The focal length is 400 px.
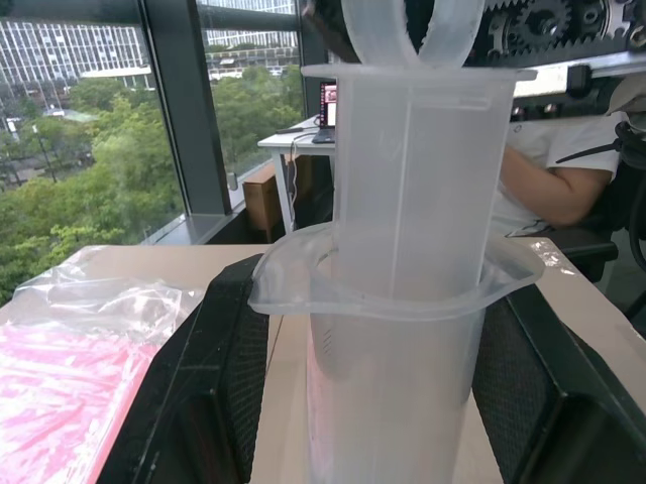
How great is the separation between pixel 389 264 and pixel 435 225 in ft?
0.035

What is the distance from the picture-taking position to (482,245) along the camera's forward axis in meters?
0.069

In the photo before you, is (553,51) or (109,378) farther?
(109,378)

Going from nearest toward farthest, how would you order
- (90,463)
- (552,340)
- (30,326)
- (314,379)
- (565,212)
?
1. (552,340)
2. (314,379)
3. (90,463)
4. (30,326)
5. (565,212)

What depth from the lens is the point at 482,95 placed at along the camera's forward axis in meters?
0.061

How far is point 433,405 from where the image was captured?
0.261ft

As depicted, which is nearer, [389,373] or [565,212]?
[389,373]

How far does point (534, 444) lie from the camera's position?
61 millimetres

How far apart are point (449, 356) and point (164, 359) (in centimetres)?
5.0

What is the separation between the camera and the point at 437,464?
0.288 feet

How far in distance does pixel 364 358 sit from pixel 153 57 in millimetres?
1299

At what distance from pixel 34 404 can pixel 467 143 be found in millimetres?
363

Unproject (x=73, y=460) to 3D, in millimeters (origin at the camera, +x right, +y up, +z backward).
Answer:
(-165, -142, -254)

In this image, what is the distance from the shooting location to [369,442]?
84 millimetres

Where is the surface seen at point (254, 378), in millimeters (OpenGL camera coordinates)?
(-13, -25, -74)

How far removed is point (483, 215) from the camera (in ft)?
0.219

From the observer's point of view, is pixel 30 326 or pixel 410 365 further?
pixel 30 326

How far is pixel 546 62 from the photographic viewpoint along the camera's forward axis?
3.82 inches

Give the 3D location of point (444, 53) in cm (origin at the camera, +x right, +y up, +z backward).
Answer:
(1.9, 3.1, -6.5)

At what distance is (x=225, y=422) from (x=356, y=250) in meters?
0.036

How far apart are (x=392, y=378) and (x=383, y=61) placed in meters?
0.057

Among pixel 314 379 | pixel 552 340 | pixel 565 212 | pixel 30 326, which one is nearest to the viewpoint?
pixel 552 340

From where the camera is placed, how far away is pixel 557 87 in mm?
97
